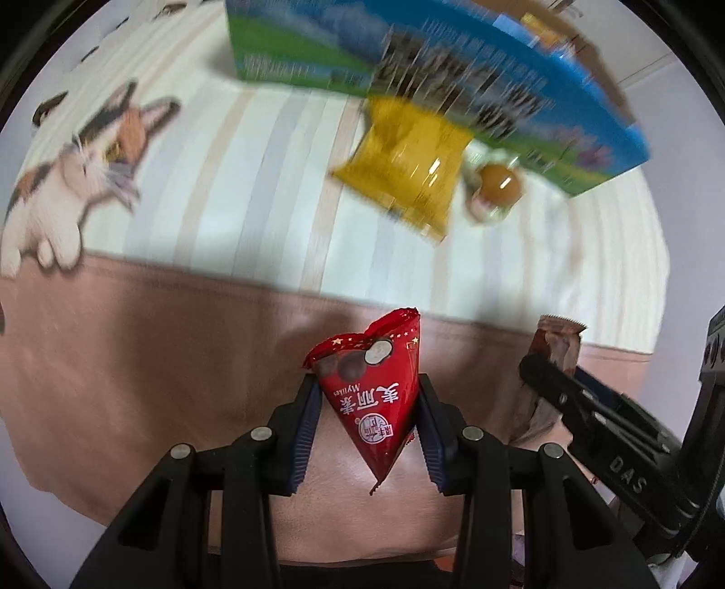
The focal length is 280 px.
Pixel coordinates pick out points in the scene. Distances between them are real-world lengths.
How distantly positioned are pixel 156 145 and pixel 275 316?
0.506 ft

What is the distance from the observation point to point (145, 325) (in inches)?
5.17

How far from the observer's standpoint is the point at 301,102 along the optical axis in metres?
0.154

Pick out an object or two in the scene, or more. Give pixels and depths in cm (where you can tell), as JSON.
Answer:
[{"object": "red triangular chocolate packet", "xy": [369, 394], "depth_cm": 9.4}, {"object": "yellow packet", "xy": [403, 168], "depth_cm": 15.3}, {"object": "clear-wrapped brown egg", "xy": [499, 181]}]

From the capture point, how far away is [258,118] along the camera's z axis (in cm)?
14.8

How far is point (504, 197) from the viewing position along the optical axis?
16.4 cm

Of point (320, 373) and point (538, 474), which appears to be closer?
point (538, 474)

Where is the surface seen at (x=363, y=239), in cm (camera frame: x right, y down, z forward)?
(-0.1, -4.1, 16.2)

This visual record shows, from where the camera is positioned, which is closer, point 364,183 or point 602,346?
point 364,183

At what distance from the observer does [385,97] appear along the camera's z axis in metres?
0.147

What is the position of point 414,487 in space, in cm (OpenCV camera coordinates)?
(3.7, 13.0, 17.1)

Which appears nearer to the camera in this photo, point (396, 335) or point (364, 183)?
point (396, 335)

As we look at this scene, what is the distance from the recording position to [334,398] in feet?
0.323

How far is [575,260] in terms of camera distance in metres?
0.192

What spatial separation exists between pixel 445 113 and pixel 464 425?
0.185 meters

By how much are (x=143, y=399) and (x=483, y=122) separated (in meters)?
0.289

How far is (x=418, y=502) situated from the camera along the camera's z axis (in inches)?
6.76

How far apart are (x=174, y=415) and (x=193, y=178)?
14.9 centimetres
